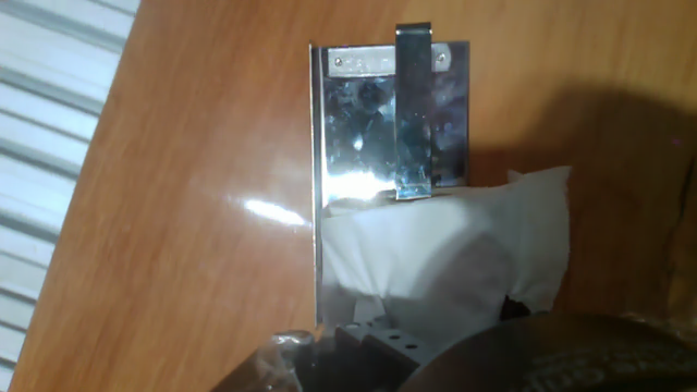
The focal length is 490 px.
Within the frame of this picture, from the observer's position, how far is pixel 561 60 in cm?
32.6

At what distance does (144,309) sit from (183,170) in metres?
0.10

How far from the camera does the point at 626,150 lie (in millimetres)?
328

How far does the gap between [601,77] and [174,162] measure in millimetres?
287

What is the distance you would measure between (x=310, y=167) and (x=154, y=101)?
0.11 metres

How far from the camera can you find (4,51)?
0.32 metres

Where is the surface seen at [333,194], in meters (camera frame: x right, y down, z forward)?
(-0.014, -0.003, 0.321)

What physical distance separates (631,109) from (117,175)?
0.34 metres

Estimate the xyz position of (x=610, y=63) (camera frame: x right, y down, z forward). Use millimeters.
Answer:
(168, -89, 327)

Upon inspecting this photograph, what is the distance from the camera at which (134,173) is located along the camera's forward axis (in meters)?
0.33

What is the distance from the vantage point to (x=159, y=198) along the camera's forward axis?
1.071ft

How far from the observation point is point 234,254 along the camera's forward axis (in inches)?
12.90

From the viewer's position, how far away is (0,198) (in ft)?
1.07

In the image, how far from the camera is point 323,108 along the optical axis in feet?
1.05

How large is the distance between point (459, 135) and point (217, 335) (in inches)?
8.17

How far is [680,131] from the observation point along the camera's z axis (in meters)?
0.33

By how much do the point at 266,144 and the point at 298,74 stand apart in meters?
0.05

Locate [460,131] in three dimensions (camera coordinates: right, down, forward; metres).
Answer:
(0.068, -0.045, 0.322)
